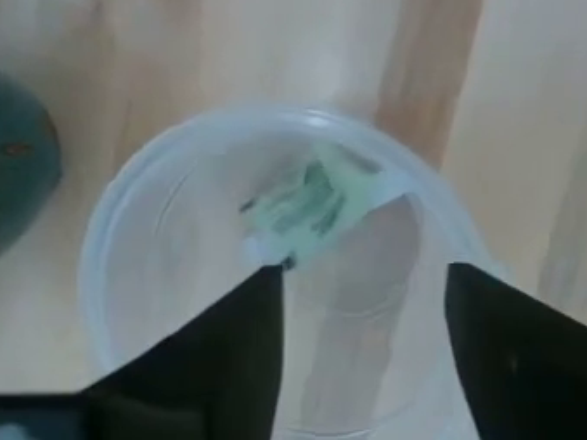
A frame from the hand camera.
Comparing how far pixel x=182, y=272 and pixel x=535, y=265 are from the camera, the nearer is pixel x=535, y=265.
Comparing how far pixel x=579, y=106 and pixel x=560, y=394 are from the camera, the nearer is pixel x=560, y=394.
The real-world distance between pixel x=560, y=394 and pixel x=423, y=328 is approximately 15.6 centimetres.
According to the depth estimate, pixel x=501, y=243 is 20.5 centimetres from the camera.
